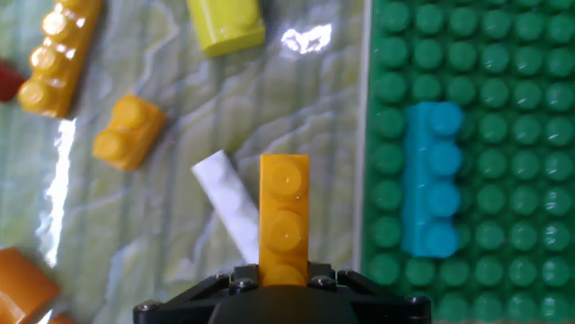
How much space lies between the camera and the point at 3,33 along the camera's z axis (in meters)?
0.33
